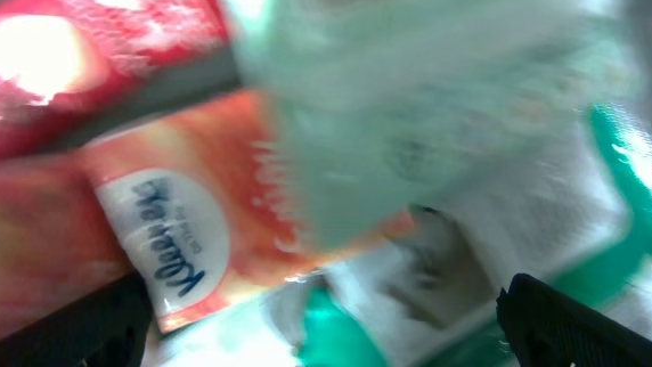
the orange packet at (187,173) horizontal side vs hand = left
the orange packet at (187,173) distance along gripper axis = 8 millimetres
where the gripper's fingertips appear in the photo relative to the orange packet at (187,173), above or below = below
